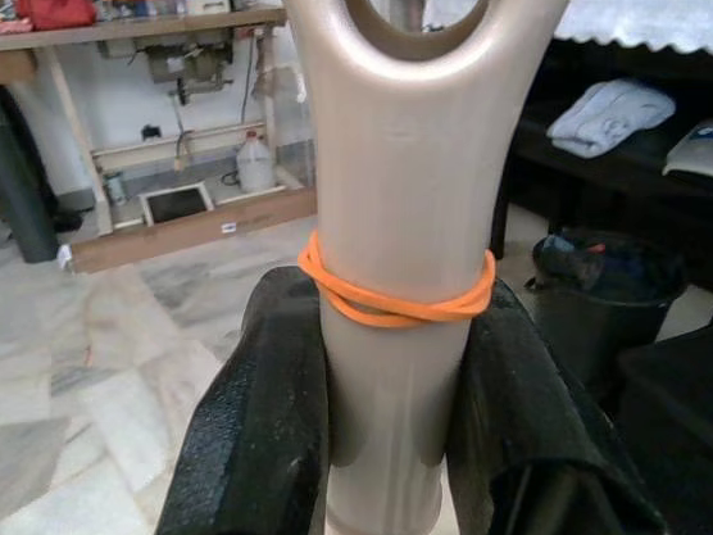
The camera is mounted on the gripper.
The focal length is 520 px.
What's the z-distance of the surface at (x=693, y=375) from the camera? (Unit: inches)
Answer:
I'd estimate 33.7 in.
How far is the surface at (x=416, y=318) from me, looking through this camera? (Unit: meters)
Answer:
It's 0.061 m away.
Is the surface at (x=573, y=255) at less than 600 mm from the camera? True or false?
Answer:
False
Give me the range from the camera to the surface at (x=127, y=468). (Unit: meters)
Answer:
Approximately 1.002 m.
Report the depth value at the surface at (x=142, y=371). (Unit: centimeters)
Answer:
That's 122.4 cm.
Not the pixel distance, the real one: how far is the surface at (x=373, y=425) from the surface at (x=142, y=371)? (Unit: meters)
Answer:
Just about 1.277 m.
